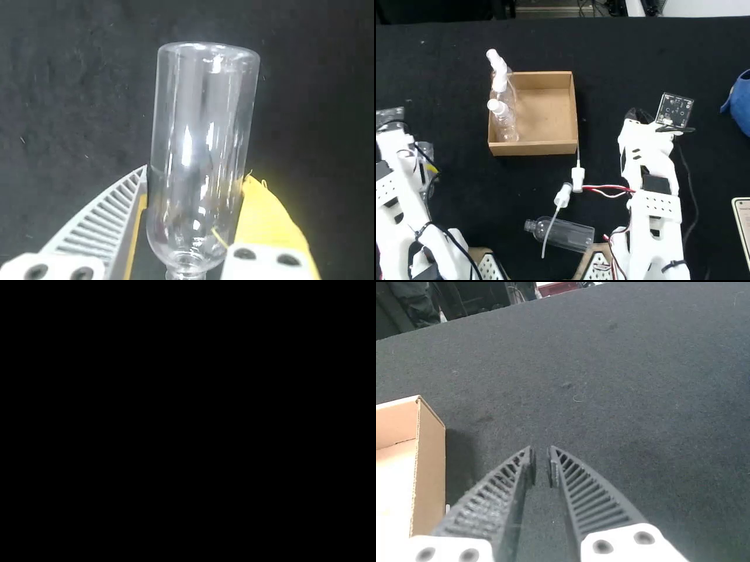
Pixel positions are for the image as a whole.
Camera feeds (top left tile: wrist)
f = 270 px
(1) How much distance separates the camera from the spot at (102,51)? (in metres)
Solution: 0.18 m.
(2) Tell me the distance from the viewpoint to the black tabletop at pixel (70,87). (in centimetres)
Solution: 18 cm.
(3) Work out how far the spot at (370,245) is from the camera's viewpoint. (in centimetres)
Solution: 17 cm.
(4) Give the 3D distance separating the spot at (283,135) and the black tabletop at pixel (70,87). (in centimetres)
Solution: 14 cm.
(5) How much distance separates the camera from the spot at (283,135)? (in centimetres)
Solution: 17 cm.
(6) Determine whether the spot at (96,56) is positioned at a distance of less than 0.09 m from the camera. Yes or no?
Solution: No.
